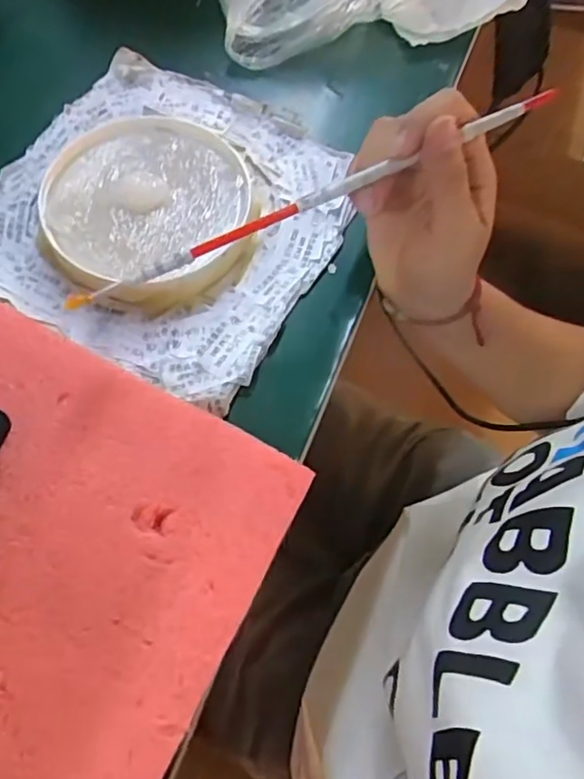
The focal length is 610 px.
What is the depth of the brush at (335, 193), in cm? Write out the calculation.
Edges: (65, 308), (555, 94)
Physical size across the line of sight ~ 25.3 cm
Size in pixels = sqrt((555 - 65)**2 + (308 - 94)**2) = 535 px
Depth = focal length * physical size / size in pixels = 610 * 25.3 / 535 = 28.8 cm
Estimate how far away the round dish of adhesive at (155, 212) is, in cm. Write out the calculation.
Edges: (38, 214), (257, 214)
Physical size across the line of sight ~ 12.8 cm
Size in pixels = 257 - 38 = 219 px
Depth = focal length * physical size / size in pixels = 610 * 12.8 / 219 = 35.7 cm
